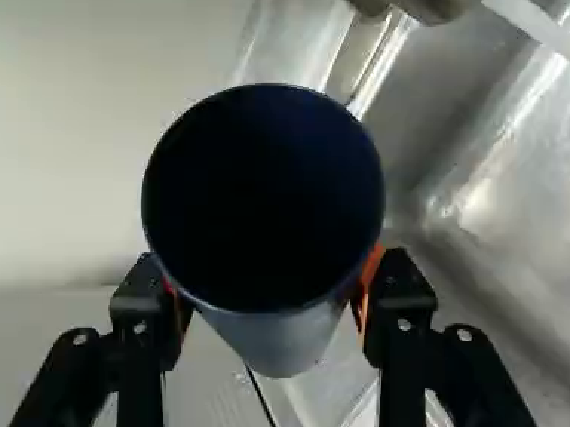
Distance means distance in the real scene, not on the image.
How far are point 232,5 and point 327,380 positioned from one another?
0.450 meters

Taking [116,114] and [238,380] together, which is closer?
[116,114]

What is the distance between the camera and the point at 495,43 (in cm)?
40.3

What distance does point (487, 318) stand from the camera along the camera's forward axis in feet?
1.397

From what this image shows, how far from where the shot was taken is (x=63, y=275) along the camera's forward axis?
21.47 inches

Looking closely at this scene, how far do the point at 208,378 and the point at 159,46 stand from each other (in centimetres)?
41.4

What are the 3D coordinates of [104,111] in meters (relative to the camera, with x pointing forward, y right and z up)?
(0.413, -0.219, 0.124)

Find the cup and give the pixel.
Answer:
(279, 338)

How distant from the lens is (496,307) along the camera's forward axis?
0.444 metres

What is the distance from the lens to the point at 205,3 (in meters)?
0.384

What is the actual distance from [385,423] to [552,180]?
45.3 cm

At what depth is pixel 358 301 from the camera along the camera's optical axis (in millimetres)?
164

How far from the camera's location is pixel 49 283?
0.545 metres

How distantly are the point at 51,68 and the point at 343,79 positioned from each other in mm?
327

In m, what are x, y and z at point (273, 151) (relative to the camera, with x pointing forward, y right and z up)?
(0.152, -0.005, 0.027)

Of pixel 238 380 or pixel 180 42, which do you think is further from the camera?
pixel 238 380

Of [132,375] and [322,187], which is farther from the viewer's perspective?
[322,187]

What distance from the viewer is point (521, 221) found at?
1.504 ft
